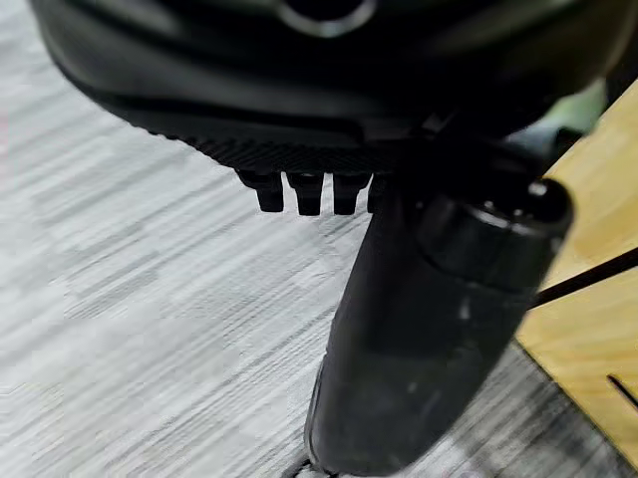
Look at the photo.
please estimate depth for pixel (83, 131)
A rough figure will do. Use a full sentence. The depth of pixel (83, 131) is 894 mm.
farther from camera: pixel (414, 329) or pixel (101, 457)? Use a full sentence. Of pixel (414, 329) and pixel (101, 457), the more remote from the camera is pixel (101, 457).
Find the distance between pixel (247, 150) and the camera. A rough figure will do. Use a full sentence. Pixel (247, 150) sits 60 mm from the camera.
